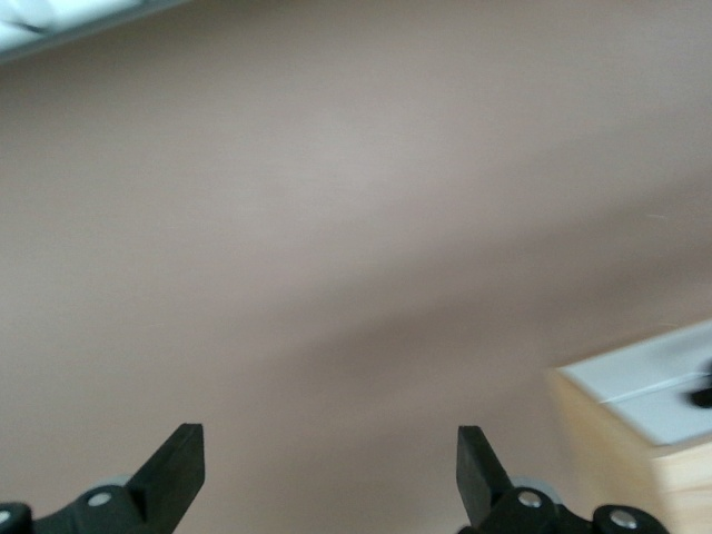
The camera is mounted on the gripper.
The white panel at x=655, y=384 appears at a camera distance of 0.45 m.
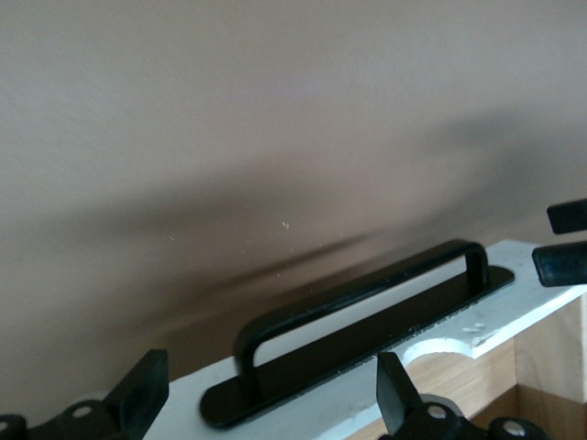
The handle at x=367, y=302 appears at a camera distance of 0.23 m.
